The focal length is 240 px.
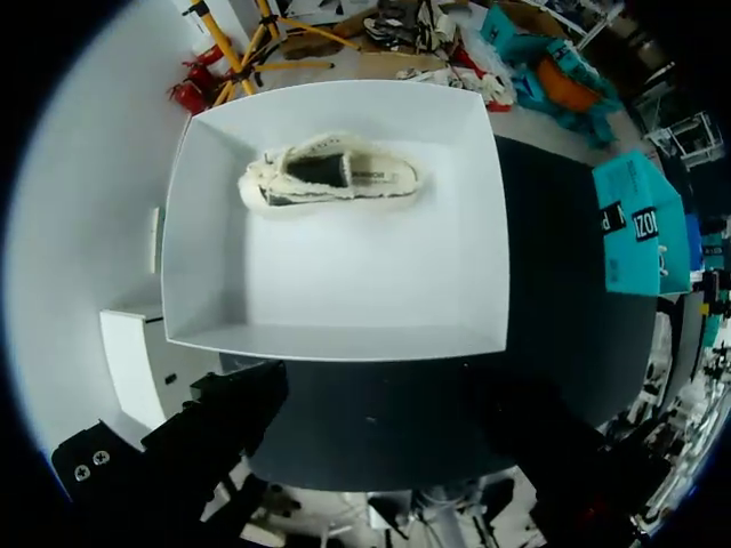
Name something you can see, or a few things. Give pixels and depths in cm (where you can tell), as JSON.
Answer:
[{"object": "sneaker", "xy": [332, 176], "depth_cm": 28.4}, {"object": "white shoebox", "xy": [344, 344]}]

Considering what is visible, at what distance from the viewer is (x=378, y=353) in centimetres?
21.7

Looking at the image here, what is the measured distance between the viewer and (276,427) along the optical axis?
351 millimetres

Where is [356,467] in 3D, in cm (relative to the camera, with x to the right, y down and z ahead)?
(-2.7, 34.4, 35.0)

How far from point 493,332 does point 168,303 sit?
373 mm

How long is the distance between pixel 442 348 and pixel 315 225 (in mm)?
240

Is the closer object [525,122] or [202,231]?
[202,231]

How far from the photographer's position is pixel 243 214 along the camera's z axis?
0.34 meters

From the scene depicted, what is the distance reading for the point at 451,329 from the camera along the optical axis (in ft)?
1.02

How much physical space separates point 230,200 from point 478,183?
35.8cm

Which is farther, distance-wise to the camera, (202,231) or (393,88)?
(202,231)

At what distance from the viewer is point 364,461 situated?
0.35 metres

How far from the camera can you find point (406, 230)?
0.34 m

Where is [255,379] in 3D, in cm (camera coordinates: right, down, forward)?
(-4.5, 3.8, 8.0)

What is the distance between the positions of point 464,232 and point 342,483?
506 mm

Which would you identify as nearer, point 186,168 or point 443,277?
point 186,168

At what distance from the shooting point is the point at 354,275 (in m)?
0.34

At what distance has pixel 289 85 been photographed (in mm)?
1145
